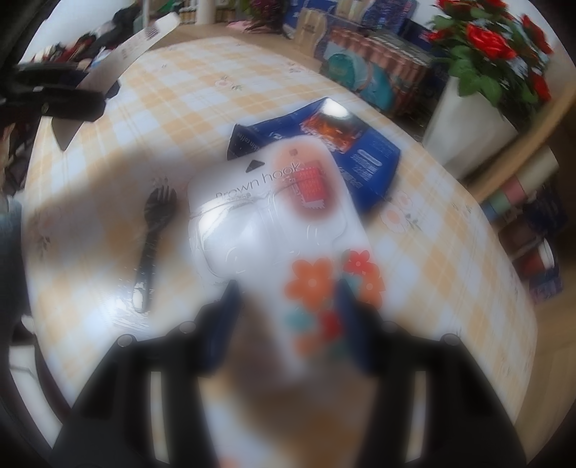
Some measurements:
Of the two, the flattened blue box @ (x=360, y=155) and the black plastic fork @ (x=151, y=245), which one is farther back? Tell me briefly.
The flattened blue box, by depth.
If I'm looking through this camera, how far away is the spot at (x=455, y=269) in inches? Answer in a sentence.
That's 8 inches.
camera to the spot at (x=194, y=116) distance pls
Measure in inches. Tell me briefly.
9 inches from the camera.
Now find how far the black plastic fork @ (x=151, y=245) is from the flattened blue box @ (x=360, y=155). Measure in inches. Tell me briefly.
Roughly 8 inches.
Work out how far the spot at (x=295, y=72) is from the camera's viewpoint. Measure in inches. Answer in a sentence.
I'd say 14 inches.
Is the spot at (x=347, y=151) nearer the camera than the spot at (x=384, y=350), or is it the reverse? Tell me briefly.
The spot at (x=384, y=350), I think.
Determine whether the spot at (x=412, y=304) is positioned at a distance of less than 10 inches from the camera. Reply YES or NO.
YES
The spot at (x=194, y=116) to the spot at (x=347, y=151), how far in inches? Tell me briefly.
Approximately 7 inches.
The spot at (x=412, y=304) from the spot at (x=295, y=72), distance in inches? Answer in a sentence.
That's roughly 17 inches.
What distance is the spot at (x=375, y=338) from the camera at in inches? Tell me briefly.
Somewhere near 3 inches.
